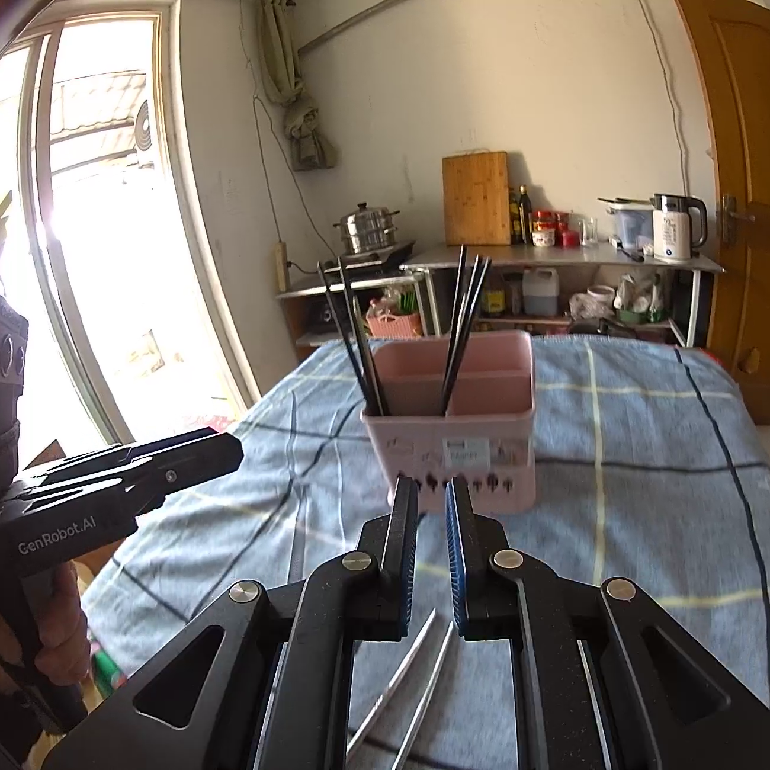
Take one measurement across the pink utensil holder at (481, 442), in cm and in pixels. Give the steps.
Physical size ≈ 13.9 cm
Opposite edges: (366, 429), (533, 420)
Apparent size = √((533 − 366)² + (429 − 420)²) = 167 px
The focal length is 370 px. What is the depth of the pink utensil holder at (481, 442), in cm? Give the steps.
Distance from the camera = focal length × physical size / apparent size = 370 × 13.9 / 167 = 30.8 cm
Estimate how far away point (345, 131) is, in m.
1.47
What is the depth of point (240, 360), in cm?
148.9
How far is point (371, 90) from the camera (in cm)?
131.3
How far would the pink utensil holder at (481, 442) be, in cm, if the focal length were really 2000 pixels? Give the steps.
Distance from the camera = focal length × physical size / apparent size = 2000 × 13.9 / 167 = 166.5 cm
